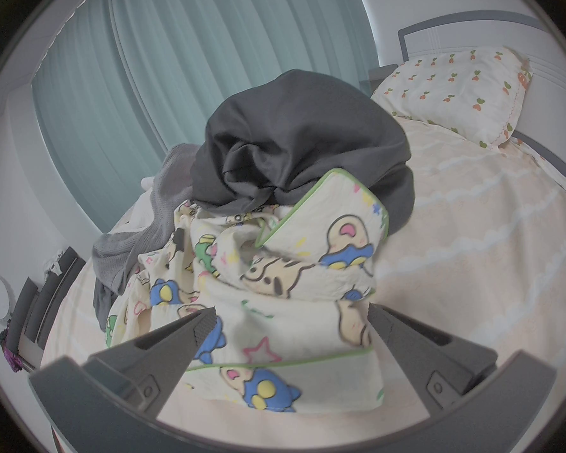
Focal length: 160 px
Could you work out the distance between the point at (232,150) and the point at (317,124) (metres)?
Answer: 0.075m
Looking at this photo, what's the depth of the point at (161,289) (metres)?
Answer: 0.117m
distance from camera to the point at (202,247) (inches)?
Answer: 5.7in
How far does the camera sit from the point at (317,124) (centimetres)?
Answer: 10.8cm
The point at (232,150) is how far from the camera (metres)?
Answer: 0.133m
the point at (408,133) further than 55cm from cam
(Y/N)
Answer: N
